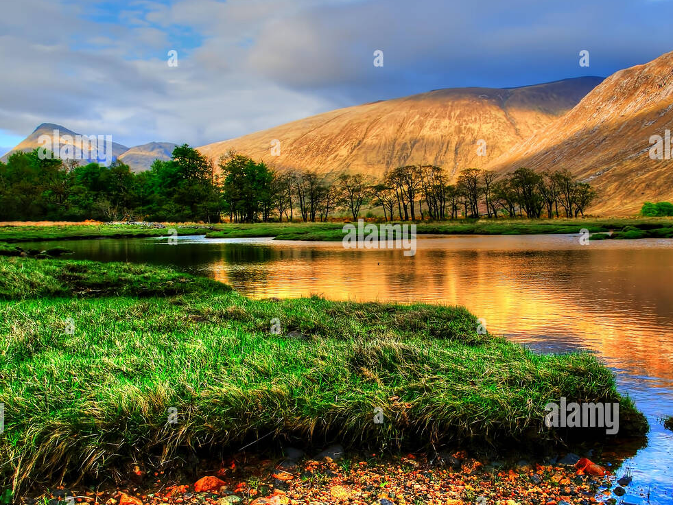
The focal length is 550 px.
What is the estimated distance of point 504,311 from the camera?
64.8ft

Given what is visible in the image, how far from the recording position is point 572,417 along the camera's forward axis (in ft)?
26.4

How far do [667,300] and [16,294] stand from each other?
24602 millimetres

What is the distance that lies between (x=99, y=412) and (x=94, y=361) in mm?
2709

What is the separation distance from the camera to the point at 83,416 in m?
7.28

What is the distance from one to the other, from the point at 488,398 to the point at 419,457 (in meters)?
1.45

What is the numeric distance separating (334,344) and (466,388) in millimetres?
3713

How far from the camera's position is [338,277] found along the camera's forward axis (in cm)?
3237

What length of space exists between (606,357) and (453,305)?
19.8ft

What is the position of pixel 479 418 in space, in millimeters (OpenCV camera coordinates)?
(2089, 2424, 7726)

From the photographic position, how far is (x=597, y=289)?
81.7 ft

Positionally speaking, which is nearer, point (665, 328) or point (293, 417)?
point (293, 417)

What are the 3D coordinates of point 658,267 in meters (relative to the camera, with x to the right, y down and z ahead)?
(21.20, 1.01, 34.28)

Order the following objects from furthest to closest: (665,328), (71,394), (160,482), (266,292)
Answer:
(266,292) > (665,328) > (71,394) > (160,482)

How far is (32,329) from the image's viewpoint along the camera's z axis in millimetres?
12384

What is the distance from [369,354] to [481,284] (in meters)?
19.0

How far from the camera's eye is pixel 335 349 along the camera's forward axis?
10.8m

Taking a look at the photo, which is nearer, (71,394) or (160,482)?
(160,482)

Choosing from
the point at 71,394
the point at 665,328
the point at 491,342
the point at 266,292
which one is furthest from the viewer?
the point at 266,292

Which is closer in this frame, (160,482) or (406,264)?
(160,482)

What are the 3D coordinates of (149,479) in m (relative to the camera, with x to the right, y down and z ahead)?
(-2.27, 2.79, 6.78)

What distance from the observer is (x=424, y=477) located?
22.2ft

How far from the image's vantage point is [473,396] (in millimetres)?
8167
